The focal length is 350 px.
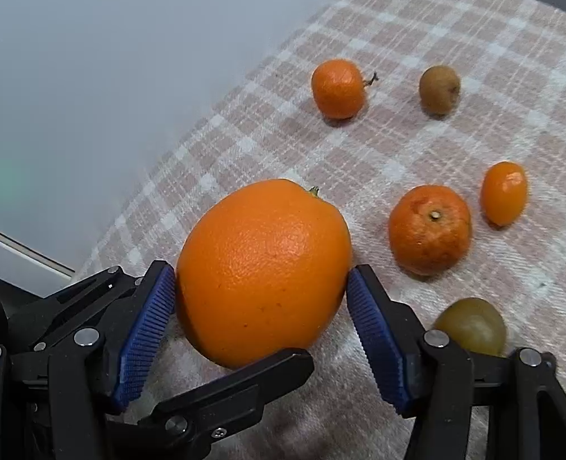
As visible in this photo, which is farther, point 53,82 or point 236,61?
point 236,61

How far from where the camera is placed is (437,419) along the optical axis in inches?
2.15

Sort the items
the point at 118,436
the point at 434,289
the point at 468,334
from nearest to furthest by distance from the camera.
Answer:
1. the point at 118,436
2. the point at 468,334
3. the point at 434,289

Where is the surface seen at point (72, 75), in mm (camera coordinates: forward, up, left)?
(196, 107, 151)

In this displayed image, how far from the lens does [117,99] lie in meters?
0.23

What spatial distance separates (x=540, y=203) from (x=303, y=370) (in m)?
0.13

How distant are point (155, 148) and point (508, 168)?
0.26 metres

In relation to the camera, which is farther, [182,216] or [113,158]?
[113,158]

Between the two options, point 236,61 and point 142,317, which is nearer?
point 142,317

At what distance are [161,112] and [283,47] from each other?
0.388 feet

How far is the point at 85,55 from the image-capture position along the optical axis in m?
0.19

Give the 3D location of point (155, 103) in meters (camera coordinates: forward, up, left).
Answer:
(0.247, 0.098, 0.101)

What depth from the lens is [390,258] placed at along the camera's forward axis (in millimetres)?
160

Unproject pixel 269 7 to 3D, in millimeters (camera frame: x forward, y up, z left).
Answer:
(246, 185, 9)

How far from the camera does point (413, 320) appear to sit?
88mm

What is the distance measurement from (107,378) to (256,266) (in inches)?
2.10

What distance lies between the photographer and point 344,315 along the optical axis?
157 millimetres

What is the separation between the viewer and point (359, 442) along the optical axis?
128 millimetres

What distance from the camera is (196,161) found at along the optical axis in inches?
9.87

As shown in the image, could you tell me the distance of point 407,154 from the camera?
0.18m

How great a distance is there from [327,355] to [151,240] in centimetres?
15.0

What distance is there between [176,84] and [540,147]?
25.6cm

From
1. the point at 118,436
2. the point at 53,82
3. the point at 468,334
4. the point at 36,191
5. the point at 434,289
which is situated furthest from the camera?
the point at 36,191
